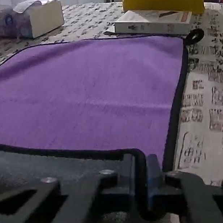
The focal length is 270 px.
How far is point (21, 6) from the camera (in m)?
0.477
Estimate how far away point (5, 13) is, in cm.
49.5
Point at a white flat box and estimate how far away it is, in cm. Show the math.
Position in the image: (153, 22)
Endpoints: (114, 22), (192, 23)
Size in the image = sqrt((192 - 114)^2 + (23 - 22)^2) = 78 px
Physical size ≈ 13.5 cm
Depth = focal length * physical size / size in the image = 270 * 13.5 / 78 = 46.7 cm
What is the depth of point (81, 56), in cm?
37.3
